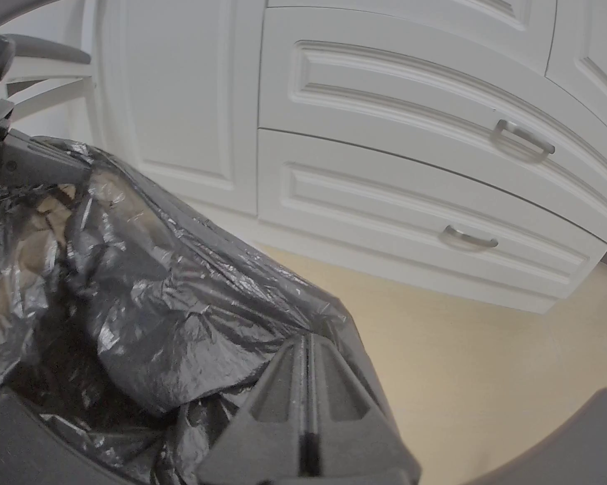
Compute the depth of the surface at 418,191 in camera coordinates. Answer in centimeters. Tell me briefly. The distance between the lens and the surface at 418,191 is 31 cm.
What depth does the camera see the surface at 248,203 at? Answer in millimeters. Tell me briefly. The surface at 248,203 has a depth from the camera of 421 mm.
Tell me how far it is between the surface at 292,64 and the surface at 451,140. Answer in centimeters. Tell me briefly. The surface at 451,140 lies at a distance from the surface at 292,64 of about 25 cm.
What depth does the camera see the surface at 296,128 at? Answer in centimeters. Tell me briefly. From the lens, the surface at 296,128 is about 30 cm away.
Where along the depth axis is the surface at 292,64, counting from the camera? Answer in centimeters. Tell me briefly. The surface at 292,64 sits 24 cm from the camera.
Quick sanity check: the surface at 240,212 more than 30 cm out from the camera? yep
